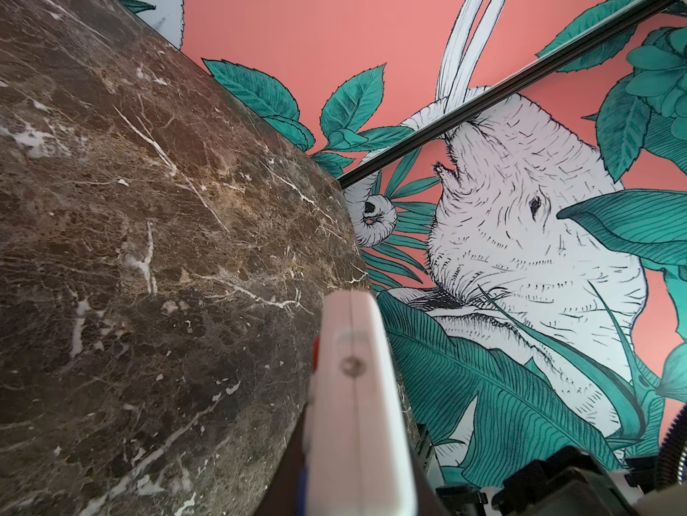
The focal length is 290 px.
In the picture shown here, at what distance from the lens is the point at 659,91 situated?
0.657 meters

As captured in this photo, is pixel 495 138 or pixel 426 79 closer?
pixel 426 79

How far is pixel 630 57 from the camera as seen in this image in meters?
0.690

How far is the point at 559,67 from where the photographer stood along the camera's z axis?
2.477 feet

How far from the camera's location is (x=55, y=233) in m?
0.220

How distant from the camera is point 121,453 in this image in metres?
0.211

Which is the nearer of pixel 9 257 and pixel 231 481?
pixel 9 257

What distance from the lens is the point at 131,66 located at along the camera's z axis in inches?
13.44

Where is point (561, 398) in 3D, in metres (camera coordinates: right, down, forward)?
(0.516, 0.308, 0.686)

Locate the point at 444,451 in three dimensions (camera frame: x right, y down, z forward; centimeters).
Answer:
(27.0, 48.1, 78.4)

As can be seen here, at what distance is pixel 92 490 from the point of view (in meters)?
0.192

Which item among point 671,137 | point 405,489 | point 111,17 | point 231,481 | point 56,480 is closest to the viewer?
point 405,489

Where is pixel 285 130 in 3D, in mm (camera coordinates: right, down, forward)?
(-144, -295, 708)

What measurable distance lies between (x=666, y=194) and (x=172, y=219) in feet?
3.173

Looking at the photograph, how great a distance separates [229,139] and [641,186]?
0.895 meters

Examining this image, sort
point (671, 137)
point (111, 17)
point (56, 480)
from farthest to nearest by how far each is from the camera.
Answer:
point (671, 137)
point (111, 17)
point (56, 480)

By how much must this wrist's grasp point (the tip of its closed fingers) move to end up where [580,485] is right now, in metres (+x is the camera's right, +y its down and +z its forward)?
(0.105, 0.046, 0.034)

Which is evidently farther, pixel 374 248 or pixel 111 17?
pixel 374 248

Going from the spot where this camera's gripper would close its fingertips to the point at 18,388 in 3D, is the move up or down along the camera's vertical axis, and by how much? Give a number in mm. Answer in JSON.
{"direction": "down", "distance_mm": 25}

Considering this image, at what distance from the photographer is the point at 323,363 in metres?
0.061

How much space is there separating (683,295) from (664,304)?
0.036m

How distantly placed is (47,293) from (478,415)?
0.862m

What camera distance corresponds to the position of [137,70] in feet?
1.135

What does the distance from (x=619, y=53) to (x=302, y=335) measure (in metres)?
0.993

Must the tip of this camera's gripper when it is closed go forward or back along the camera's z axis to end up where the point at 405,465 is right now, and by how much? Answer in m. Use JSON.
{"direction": "back", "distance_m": 0.034}

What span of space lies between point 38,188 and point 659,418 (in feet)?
3.429

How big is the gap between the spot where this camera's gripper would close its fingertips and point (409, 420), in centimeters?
71.9
